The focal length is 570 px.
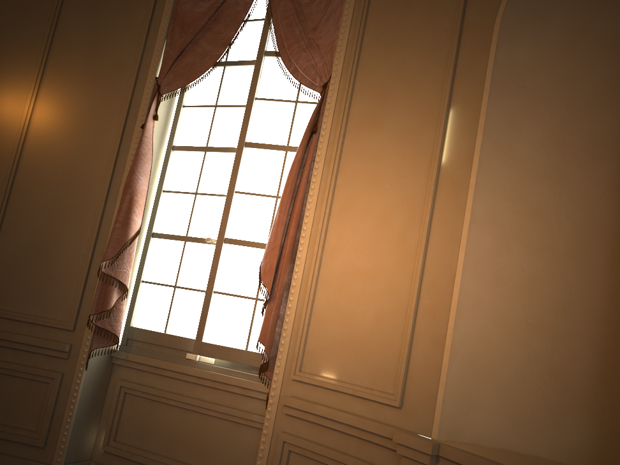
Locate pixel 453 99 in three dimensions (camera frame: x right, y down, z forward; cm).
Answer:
(66, -61, 260)

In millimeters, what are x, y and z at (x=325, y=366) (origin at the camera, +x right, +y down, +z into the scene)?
(77, 659, 2757)

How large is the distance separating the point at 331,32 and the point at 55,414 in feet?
9.32

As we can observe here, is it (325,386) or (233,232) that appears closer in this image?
(325,386)

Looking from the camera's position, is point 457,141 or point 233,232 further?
point 233,232

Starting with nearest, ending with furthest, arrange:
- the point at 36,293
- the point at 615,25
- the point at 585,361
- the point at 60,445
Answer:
the point at 585,361
the point at 615,25
the point at 60,445
the point at 36,293

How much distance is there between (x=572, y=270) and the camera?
7.56 ft

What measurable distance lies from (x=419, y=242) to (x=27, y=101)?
290 cm

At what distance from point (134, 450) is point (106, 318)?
2.76ft

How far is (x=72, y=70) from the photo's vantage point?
13.1 feet

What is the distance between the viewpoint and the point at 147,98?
151 inches

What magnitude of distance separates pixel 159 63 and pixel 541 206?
8.81ft

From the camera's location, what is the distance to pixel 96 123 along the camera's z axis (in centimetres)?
388

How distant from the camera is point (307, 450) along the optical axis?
268cm

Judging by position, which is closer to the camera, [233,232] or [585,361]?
[585,361]

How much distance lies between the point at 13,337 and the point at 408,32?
2.97 metres

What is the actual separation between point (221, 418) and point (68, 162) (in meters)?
1.96

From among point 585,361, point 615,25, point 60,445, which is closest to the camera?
point 585,361

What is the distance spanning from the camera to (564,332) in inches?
88.9

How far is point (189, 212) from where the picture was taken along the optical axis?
3.81m

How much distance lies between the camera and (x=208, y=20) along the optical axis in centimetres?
378

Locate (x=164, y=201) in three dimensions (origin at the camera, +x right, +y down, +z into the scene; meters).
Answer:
(-0.99, -0.21, 3.93)

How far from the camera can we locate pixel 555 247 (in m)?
2.35
